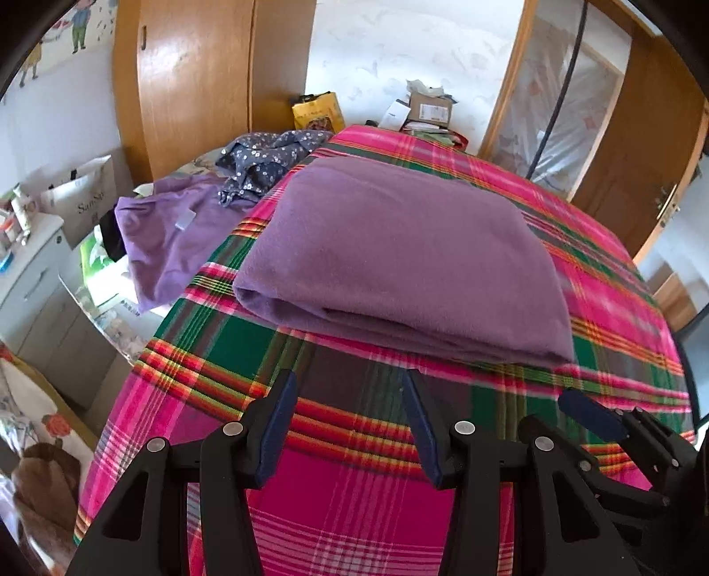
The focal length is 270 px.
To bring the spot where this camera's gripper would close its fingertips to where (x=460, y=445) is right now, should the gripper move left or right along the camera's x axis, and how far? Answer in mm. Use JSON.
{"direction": "right", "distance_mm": 34}

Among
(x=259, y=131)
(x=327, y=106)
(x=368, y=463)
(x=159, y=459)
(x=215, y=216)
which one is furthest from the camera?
(x=327, y=106)

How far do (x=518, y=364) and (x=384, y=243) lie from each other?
0.140 m

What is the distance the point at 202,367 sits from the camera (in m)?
0.149

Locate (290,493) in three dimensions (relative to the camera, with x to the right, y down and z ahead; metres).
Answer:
(-0.033, 0.098, 0.114)

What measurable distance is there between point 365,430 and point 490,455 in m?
0.089

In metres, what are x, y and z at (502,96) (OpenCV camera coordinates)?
(0.721, -1.011, 0.890)

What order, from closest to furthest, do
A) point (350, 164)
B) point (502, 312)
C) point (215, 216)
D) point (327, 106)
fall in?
point (502, 312), point (350, 164), point (215, 216), point (327, 106)

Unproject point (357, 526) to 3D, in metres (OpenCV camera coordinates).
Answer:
(0.002, 0.115, 0.107)

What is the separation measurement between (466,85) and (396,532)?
4.955ft

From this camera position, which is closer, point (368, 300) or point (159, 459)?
point (159, 459)

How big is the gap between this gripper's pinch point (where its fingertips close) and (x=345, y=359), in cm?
3.9

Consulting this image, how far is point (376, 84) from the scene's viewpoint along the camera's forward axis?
1014 mm

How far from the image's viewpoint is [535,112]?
3.475ft

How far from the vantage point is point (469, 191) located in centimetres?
23.8

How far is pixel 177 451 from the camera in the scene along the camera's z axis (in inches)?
2.70

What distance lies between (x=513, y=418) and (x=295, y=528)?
0.154 metres

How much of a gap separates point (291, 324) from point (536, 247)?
0.213m

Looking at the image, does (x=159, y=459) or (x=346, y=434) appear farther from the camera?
(x=346, y=434)

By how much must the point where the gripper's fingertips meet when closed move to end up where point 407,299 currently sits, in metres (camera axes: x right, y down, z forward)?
(0.029, -0.037, 0.016)

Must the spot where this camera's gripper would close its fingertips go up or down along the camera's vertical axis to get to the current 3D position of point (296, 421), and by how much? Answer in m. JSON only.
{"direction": "down", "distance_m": 0.030}

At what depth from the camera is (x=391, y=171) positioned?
8.71 inches

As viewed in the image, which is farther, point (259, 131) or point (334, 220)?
point (259, 131)

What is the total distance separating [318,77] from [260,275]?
4.773 feet

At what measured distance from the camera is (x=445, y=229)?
183mm

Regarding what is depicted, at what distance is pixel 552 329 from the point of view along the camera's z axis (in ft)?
0.503

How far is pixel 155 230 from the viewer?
30.7 cm
